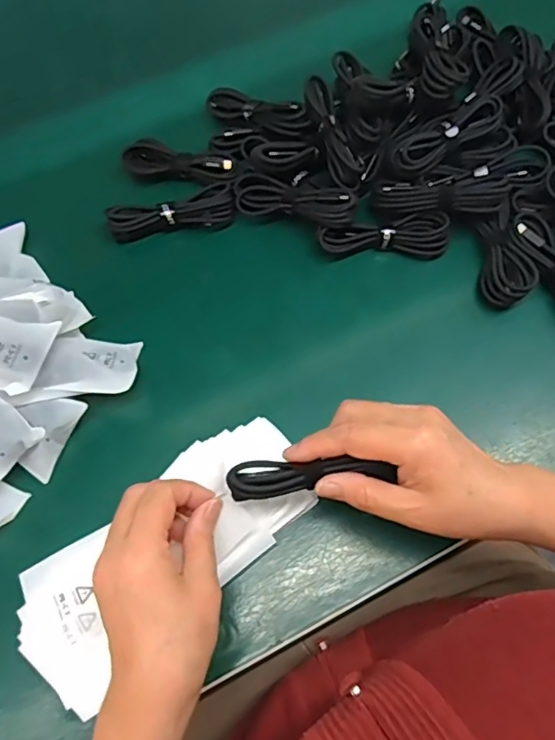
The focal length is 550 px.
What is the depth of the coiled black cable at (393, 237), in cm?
47.5
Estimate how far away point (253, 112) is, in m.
0.50
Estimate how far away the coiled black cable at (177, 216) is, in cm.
48.7
